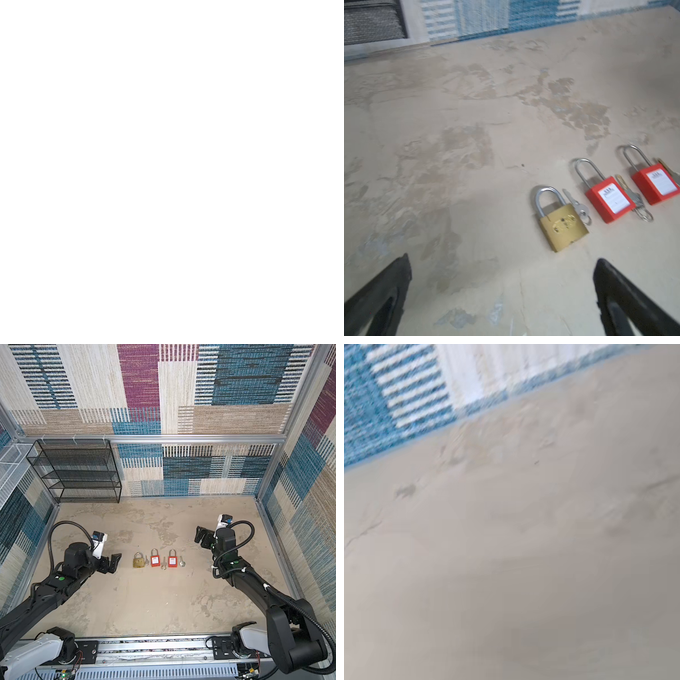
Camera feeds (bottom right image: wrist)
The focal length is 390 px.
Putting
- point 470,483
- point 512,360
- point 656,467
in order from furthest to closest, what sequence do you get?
point 512,360 → point 470,483 → point 656,467

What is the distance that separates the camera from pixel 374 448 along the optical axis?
0.473 meters

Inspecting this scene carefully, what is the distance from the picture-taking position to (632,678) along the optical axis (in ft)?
0.832

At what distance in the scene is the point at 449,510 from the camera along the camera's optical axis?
1.194ft

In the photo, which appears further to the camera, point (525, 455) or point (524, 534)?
point (525, 455)

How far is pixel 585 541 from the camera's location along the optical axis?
32.0cm

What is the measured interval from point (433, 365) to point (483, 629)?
0.283 m

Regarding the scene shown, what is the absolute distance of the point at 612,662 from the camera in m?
0.261

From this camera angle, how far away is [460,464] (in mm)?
400

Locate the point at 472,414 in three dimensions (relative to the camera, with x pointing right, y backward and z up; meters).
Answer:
(-0.050, -0.475, 0.105)

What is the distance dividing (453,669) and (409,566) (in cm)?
10.1

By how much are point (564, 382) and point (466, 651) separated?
28.3 cm

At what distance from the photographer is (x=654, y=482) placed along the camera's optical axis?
1.130 ft

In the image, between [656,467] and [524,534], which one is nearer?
[524,534]

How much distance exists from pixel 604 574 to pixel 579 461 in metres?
0.108

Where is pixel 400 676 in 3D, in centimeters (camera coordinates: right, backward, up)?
(-8.0, -26.8, -11.4)

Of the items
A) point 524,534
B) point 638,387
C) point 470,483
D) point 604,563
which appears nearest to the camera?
point 604,563

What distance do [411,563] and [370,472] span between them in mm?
145

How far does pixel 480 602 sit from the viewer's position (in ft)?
0.981

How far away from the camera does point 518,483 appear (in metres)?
0.369

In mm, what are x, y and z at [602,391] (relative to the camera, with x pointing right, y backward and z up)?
(76, -424, 102)

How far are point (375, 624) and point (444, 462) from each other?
17.7cm

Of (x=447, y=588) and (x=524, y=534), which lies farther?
(x=524, y=534)
